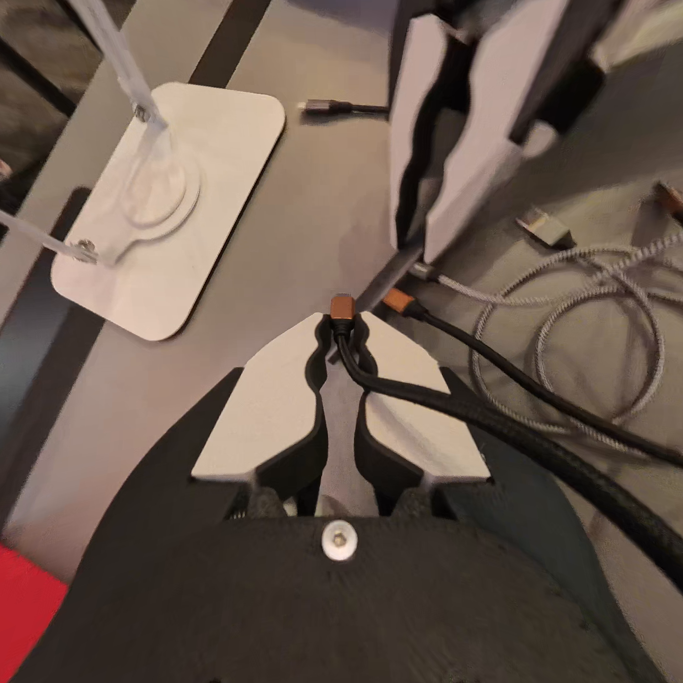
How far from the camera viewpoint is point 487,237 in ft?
0.595

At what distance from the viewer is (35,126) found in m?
1.631

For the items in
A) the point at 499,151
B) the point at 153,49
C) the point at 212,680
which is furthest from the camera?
the point at 153,49

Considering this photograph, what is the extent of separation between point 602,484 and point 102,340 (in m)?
0.312

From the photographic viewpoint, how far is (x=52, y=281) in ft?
0.862

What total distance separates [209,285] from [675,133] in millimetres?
314

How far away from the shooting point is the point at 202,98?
10.31 inches

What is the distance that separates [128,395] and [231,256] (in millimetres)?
134

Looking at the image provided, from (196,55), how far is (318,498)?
1.356 ft

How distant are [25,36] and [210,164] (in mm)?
3121

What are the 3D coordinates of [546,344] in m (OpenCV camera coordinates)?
(0.116, 0.002, 0.162)

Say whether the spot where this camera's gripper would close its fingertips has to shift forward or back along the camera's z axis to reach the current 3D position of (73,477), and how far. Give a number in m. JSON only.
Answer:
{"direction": "forward", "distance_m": 0.078}

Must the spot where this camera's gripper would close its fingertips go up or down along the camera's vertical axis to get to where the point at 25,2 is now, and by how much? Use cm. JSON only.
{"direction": "up", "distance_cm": 229.6}

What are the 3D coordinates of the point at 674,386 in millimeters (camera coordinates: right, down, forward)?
(168, 22, 144)

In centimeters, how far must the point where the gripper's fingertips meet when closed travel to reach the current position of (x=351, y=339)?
1.3

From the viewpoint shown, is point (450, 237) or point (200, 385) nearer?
point (450, 237)

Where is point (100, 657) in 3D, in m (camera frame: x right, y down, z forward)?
(-0.032, 0.041, 0.038)

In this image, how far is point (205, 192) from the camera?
0.782 feet

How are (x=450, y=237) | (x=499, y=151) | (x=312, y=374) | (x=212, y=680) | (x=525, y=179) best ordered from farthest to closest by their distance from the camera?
(x=525, y=179) → (x=450, y=237) → (x=499, y=151) → (x=312, y=374) → (x=212, y=680)

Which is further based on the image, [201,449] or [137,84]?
[137,84]

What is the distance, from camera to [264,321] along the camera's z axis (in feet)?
0.681

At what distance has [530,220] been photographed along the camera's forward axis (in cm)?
17.7

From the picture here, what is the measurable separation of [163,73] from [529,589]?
17.53 inches

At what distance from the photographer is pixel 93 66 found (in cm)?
161.3

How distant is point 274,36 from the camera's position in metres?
0.262

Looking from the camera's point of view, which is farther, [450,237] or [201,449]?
[450,237]

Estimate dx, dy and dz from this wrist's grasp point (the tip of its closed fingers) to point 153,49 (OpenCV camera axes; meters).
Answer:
(-0.197, -0.295, 0.157)
